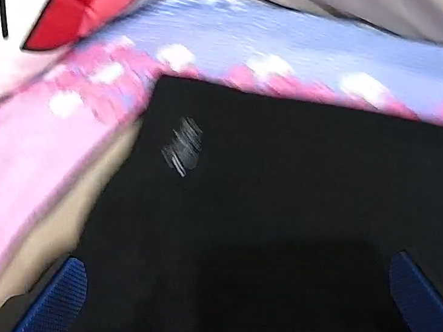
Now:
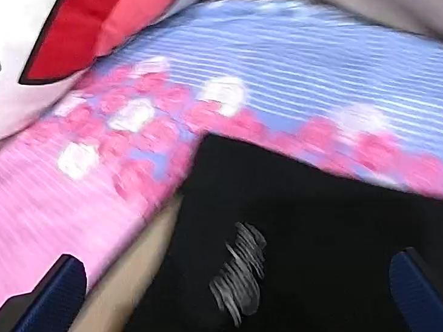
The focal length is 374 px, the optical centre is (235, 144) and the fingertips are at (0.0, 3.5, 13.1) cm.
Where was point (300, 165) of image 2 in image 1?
[229, 90]
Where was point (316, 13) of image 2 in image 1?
[243, 4]
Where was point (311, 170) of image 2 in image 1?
[236, 92]
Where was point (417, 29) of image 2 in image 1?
[320, 11]
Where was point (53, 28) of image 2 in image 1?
[51, 9]
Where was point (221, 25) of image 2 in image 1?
[172, 15]
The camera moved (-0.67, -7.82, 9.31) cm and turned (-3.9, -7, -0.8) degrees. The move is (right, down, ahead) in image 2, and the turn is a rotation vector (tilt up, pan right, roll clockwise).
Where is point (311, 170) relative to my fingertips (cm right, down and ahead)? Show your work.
Match in image 1: (236, 92)
Lens distortion: small
With the camera's turn undone = (236, 92) rotated by (3.9, 7, 0.8) degrees = (283, 66)
Shift in y = 66 - 170 = -104 px
Pixels from centre = 66 - 144 = -78 px
Depth = (focal length * move down - pixels from centre * move ahead) / shift = (374 * (-7.82) - (-78) * 9.31) / (-104) = (-2924.68 - (-726.18)) / (-104) = -2198.5 / (-104) = 21.1 cm
Right of the camera = (x - centre x) * depth / focal length = (311 - 235) * 21.1 / 374 = 4.3 cm
Down from the camera = (y - centre y) * depth / focal length = (170 - 144) * 21.1 / 374 = 1.5 cm
From the fingertips = (right, down, depth) - fingertips = (4.3, 1.5, 21.1) - (0.0, 3.5, 13.1) = (4.3, -2.0, 8.0) cm
If I closed now, would that point be between the fingertips? no
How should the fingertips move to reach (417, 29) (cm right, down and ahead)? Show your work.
Match in image 1: (320, 11)
Lens distortion: large, but it mostly cancels out here
With the camera's turn undone = (320, 11) rotated by (3.9, 7, 0.8) degrees = (375, -22)
Shift in y = -22 - 29 = -51 px
Pixels from centre = -22 - 144 = -166 px
Depth = (focal length * move down - pixels from centre * move ahead) / shift = (374 * (-7.82) - (-166) * 9.31) / (-51) = (-2924.68 - (-1545.46)) / (-51) = -1379.22 / (-51) = 27.0 cm
Right of the camera ~ 15.0 cm
Down from the camera ~ -9.4 cm
From the fingertips = (right, down, depth) - fingertips = (15.0, -9.4, 27.0) - (0.0, 3.5, 13.1) = (15.0, -12.9, 13.9) cm
If I closed now, would that point be between the fingertips? no
